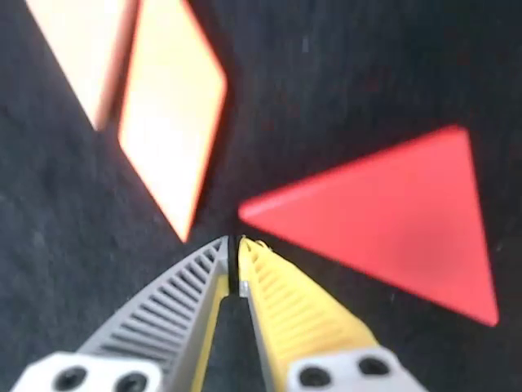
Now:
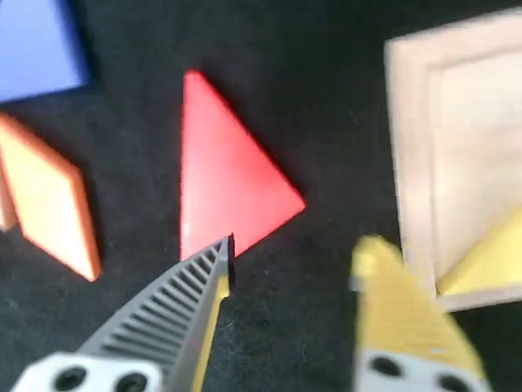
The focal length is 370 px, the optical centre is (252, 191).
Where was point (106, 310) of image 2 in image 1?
hidden
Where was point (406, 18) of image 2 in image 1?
out of view
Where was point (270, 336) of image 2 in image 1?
hidden
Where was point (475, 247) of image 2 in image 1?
out of view
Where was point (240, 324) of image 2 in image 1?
hidden
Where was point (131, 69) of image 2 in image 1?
out of view
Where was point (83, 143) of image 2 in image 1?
[249, 47]
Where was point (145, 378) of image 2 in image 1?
on the gripper
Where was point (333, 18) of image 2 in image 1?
out of view
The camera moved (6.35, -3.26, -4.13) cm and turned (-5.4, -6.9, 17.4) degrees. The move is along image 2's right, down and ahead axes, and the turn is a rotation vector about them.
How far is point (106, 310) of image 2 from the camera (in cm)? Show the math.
Same point in image 1: hidden, so can't triangulate
Depth ≈ 17.6 cm
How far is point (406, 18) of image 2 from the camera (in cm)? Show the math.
Same point in image 1: out of view, so can't triangulate
Depth ≈ 12.6 cm
